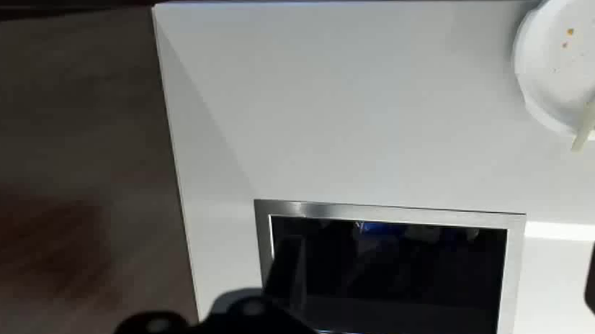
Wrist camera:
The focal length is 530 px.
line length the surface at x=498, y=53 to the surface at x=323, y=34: 16.3 cm
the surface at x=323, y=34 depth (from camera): 50.8 cm
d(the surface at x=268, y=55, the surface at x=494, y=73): 21.6 cm
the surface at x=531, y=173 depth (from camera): 49.7 cm
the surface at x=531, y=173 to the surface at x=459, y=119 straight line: 9.0 cm
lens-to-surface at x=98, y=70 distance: 45.8 cm
